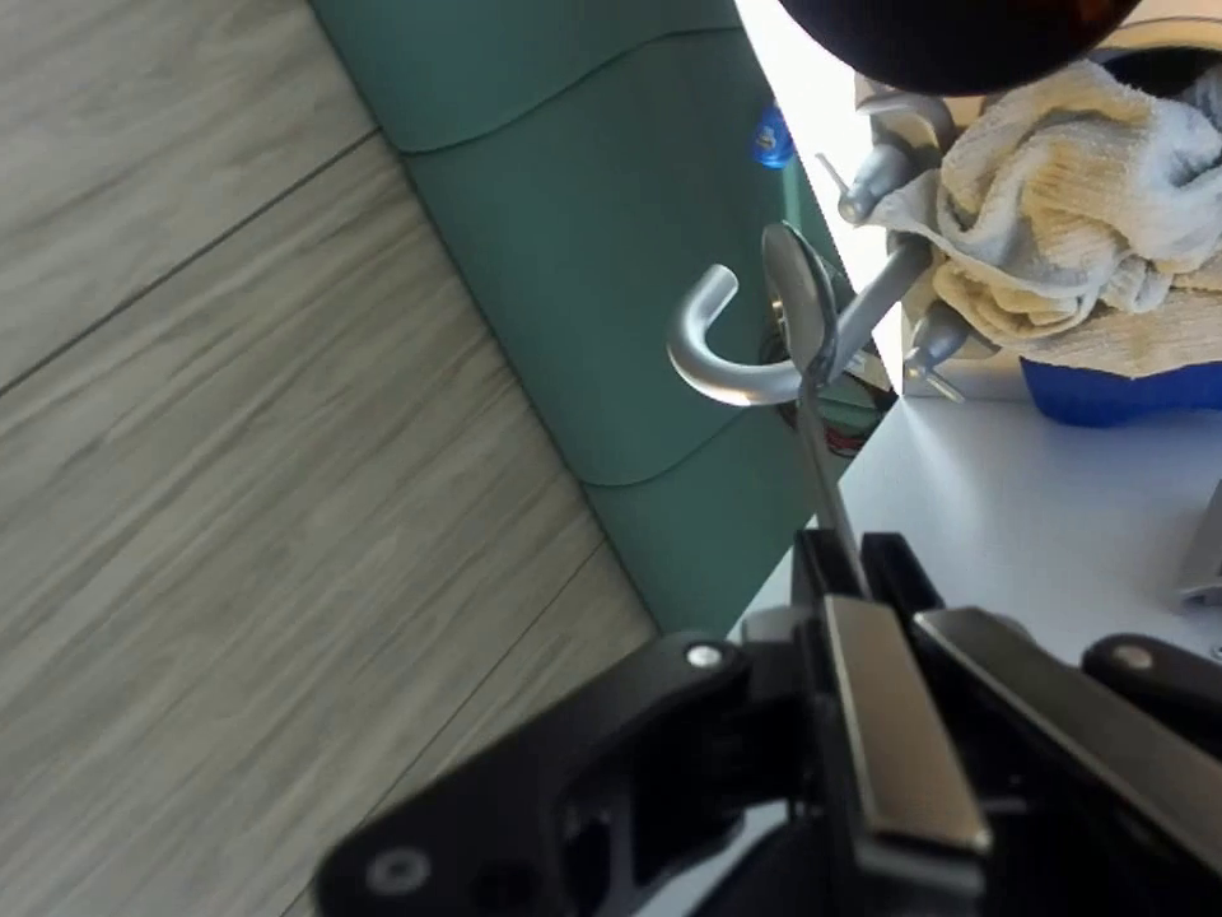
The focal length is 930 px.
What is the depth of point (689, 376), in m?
0.467
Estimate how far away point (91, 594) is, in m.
1.383
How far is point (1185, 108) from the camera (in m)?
0.387
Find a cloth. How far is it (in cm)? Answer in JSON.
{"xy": [1096, 208], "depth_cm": 39.7}
